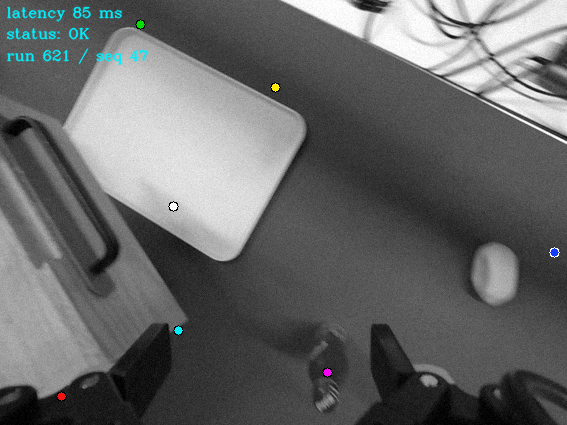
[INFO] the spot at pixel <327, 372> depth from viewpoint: 39.4cm
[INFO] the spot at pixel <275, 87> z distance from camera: 54.7cm
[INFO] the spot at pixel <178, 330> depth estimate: 56.3cm
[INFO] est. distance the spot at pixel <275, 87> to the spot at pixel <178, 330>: 42.8cm
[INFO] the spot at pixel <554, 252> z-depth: 48.8cm
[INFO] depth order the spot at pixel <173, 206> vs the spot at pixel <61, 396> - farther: The spot at pixel <173, 206>
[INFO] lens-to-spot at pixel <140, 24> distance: 58.2cm
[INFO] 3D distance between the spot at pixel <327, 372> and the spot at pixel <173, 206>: 35.1cm
